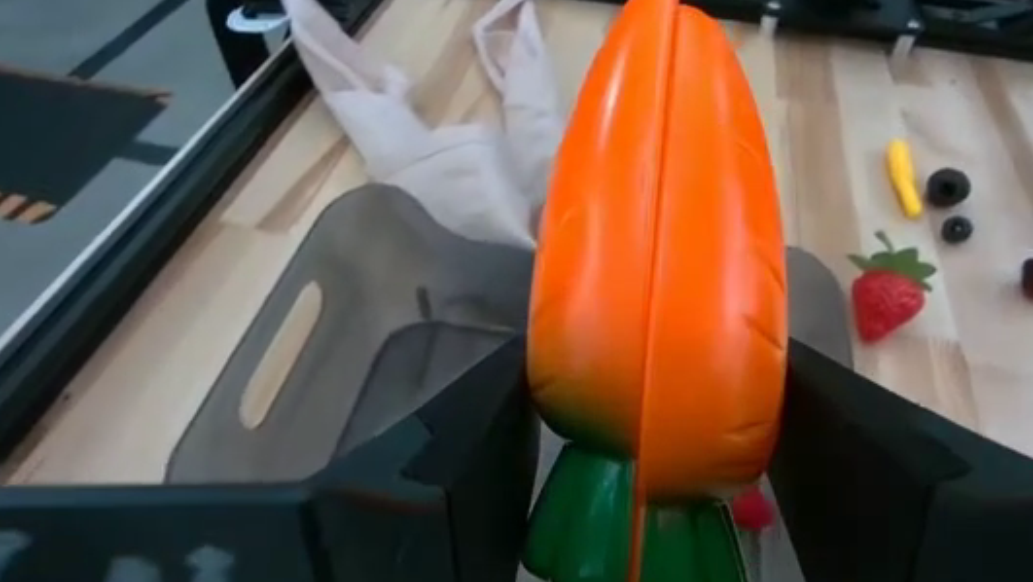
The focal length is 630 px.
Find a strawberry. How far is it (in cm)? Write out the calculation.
Location: (891, 285)
Endpoints: (857, 255), (911, 319)
Apparent size = sqrt((911 - 857)^2 + (319 - 255)^2) = 84 px
True size: about 3.9 cm
Depth = focal length * true size / apparent size = 630 * 3.9 / 84 = 29.2 cm
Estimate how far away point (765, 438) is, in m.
0.08
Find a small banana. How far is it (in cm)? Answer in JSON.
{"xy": [899, 166], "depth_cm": 39.1}
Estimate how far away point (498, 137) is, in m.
0.31
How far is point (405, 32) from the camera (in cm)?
47.1
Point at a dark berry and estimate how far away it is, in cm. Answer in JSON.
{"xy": [948, 181], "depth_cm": 37.1}
